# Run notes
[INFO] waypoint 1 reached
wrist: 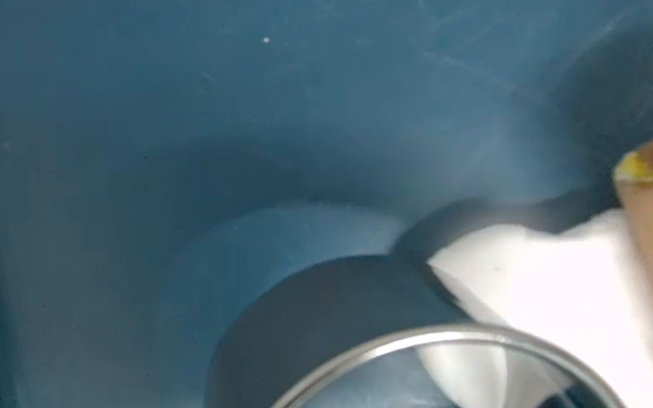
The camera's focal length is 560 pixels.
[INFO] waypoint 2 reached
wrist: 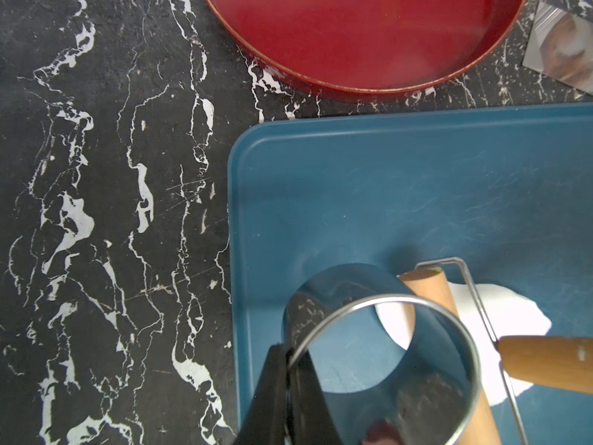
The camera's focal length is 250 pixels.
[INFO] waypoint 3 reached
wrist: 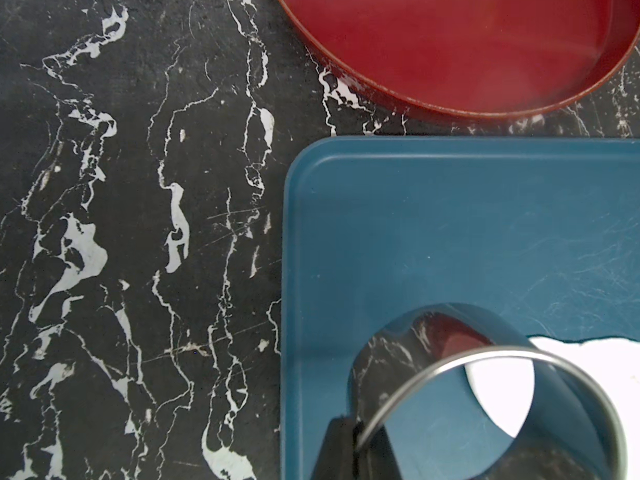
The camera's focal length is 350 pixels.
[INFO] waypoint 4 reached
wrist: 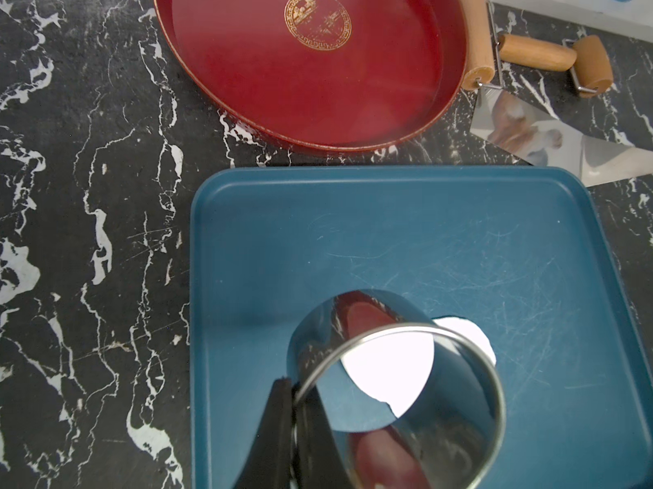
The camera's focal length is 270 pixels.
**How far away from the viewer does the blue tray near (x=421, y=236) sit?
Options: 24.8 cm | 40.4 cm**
24.8 cm

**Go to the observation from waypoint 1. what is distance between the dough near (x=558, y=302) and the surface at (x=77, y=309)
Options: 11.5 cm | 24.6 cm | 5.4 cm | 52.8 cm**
11.5 cm

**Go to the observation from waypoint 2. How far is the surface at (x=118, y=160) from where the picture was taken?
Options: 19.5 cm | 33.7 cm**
19.5 cm

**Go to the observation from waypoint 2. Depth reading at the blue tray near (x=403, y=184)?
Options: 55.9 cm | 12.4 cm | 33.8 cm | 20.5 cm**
20.5 cm

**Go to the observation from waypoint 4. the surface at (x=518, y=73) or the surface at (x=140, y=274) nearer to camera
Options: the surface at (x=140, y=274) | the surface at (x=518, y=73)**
the surface at (x=140, y=274)

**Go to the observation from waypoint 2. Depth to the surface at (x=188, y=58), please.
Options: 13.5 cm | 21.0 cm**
21.0 cm

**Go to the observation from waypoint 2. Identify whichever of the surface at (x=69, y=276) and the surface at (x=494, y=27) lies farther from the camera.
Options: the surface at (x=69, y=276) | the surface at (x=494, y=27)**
the surface at (x=494, y=27)

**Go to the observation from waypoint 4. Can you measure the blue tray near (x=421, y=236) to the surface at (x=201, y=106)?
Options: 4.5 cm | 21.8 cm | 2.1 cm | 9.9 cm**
21.8 cm

